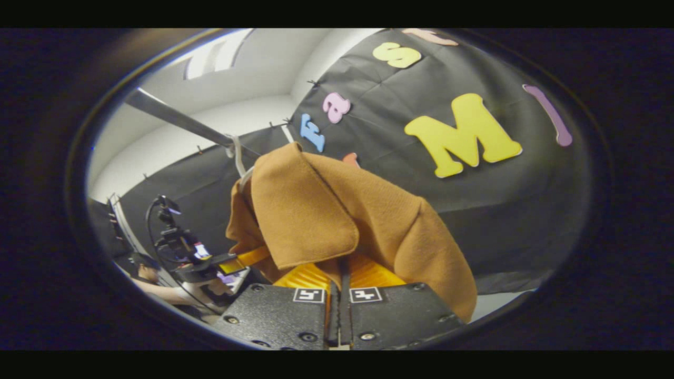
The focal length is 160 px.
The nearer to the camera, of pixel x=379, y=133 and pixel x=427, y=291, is pixel x=427, y=291.
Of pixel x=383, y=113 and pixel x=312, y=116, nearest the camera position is pixel x=383, y=113.
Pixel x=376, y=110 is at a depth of 53.3 cm.
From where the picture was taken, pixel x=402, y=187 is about 68.0 cm away.
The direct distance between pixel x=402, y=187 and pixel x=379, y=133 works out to 29.3 cm.
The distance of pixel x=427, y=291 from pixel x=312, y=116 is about 97.2 cm.
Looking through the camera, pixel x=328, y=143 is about 80.4 cm away.
